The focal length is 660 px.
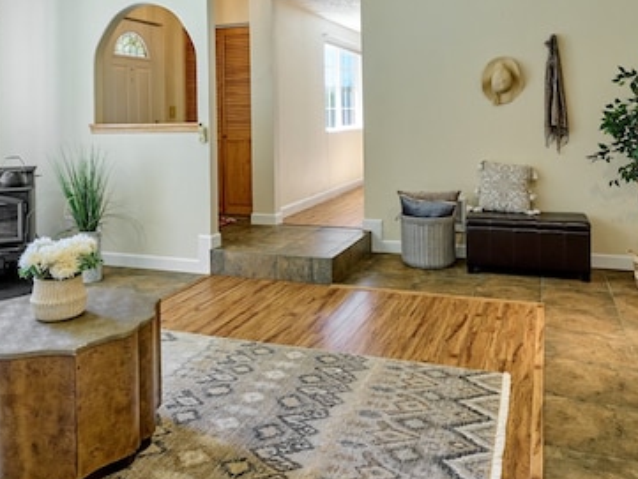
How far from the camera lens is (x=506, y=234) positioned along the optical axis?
17.7 feet

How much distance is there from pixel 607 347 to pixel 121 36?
17.4 ft

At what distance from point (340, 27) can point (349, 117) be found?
5.03ft

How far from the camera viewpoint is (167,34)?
7.43 m

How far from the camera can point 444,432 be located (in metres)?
2.74

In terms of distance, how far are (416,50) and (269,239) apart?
2.13m

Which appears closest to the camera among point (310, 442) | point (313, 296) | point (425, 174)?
point (310, 442)

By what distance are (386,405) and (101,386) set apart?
50.7 inches

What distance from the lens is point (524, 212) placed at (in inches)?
217

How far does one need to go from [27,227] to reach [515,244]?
12.7ft

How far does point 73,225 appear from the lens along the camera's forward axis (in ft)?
19.5

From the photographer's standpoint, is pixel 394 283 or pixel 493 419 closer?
pixel 493 419

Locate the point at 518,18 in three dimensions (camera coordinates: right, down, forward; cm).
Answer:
(166, -186, 562)

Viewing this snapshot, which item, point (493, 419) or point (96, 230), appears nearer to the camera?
point (493, 419)

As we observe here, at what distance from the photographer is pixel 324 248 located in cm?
554

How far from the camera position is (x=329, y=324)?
4179mm

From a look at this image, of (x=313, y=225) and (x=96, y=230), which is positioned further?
(x=313, y=225)

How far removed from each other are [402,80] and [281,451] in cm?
418

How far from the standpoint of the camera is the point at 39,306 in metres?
2.35

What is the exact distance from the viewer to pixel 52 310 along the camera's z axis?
7.72 ft

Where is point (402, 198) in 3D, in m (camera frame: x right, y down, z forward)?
(0.70, -0.36, 5.79)

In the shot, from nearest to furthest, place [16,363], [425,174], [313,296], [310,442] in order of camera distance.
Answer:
[16,363] → [310,442] → [313,296] → [425,174]

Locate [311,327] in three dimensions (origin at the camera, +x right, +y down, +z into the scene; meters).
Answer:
(-0.05, 0.53, 4.10)
